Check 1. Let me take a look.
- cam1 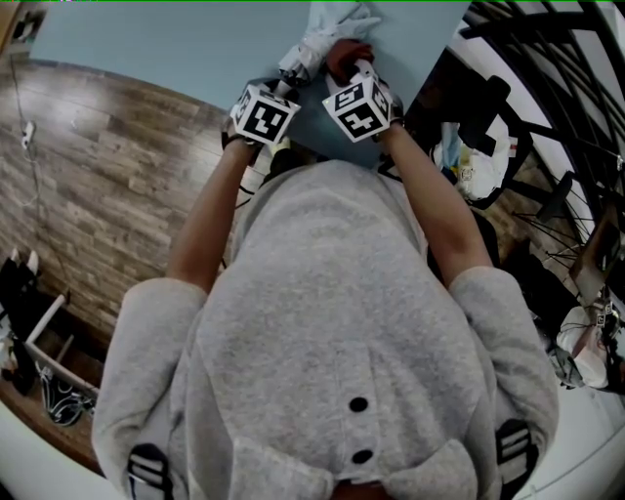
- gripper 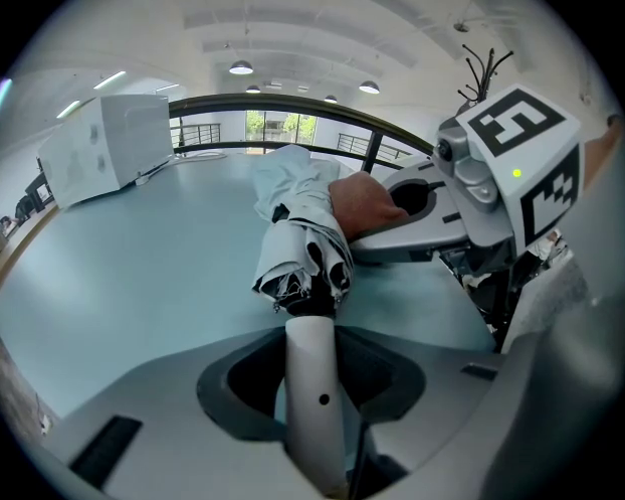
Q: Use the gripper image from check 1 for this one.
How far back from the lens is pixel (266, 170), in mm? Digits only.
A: 164
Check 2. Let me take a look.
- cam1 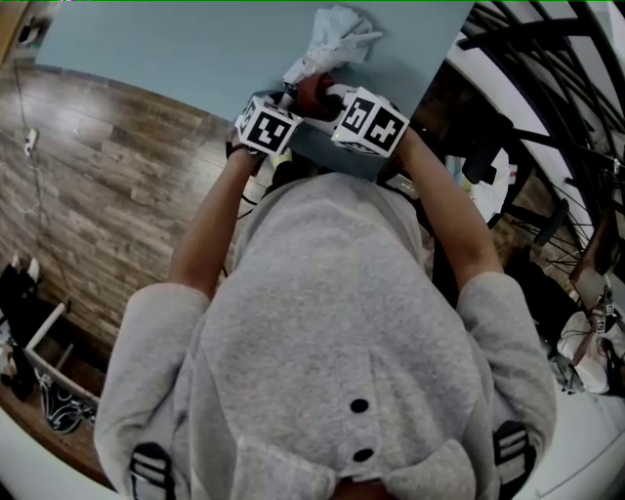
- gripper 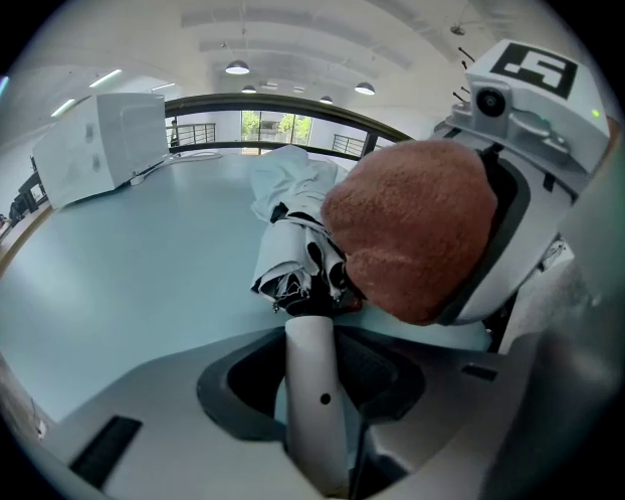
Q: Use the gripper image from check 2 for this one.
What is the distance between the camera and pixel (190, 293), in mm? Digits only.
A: 113
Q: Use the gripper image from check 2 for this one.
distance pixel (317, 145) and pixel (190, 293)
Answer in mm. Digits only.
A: 5703
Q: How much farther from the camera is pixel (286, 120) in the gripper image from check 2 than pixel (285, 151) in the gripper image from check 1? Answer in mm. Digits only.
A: 3979
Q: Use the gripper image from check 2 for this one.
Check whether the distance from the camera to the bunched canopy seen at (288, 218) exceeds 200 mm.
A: No.
